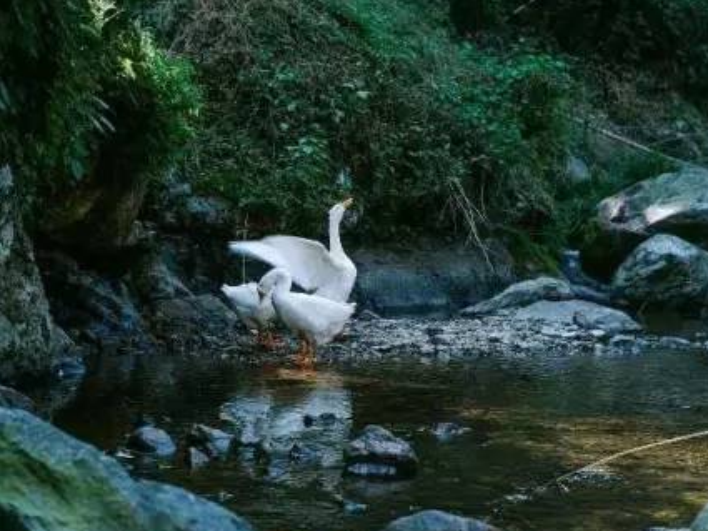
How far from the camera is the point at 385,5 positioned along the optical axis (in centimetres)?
1517

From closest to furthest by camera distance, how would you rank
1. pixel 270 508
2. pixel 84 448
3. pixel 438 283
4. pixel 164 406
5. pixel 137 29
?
pixel 84 448
pixel 270 508
pixel 164 406
pixel 137 29
pixel 438 283

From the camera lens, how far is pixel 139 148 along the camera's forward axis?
9080mm

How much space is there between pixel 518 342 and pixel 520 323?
2.48 feet

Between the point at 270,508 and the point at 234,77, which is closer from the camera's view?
the point at 270,508

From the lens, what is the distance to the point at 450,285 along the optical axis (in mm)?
12704

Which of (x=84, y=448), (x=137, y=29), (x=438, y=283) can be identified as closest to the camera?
(x=84, y=448)

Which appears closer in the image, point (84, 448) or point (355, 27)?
point (84, 448)

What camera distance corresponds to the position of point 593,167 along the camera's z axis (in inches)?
698

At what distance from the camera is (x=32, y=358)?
7554mm

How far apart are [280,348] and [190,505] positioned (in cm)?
588

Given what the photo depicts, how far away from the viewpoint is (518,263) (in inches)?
541

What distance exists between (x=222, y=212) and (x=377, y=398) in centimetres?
399

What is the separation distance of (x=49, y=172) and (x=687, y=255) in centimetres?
741

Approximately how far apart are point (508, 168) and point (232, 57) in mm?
3055

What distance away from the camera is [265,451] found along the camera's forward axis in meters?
6.16

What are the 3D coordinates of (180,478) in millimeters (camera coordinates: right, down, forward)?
(-742, 913, 5578)

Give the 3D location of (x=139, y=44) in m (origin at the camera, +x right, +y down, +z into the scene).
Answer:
(-1.45, -1.49, 8.85)

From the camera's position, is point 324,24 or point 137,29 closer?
point 137,29

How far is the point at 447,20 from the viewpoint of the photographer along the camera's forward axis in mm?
17338

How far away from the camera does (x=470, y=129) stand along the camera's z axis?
13482 millimetres

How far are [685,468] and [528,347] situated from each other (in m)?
4.07

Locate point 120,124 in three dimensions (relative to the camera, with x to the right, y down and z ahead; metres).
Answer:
(-1.60, -0.97, 9.01)
